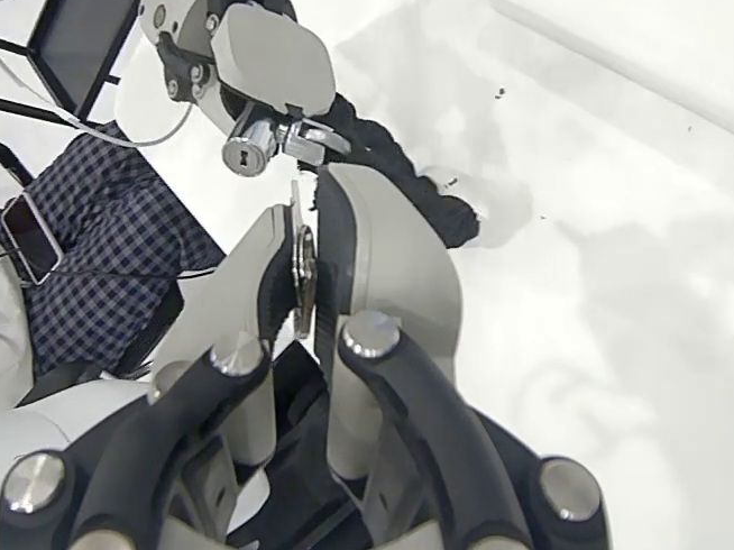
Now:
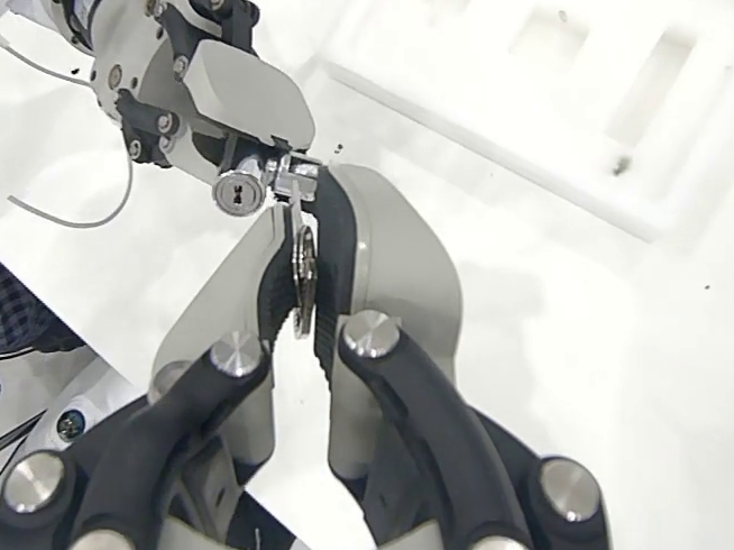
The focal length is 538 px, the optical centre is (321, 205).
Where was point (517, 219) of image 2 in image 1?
[717, 185]
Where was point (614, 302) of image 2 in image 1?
out of view
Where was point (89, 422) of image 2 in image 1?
hidden
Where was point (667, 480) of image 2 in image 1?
out of view
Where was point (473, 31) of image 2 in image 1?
out of view
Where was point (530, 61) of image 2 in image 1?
out of view
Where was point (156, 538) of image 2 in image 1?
on the gripper
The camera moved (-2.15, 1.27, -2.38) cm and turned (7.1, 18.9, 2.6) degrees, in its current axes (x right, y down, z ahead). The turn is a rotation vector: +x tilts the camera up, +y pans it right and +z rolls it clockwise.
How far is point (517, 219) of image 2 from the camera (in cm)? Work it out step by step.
Same point in image 1: (717, 185)
Lens distortion: too large to triangulate
Depth by eye ≈ 43.6 cm
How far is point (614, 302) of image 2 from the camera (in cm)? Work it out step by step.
Same point in image 1: out of view, so can't triangulate
Depth by eye ≈ 40.5 cm
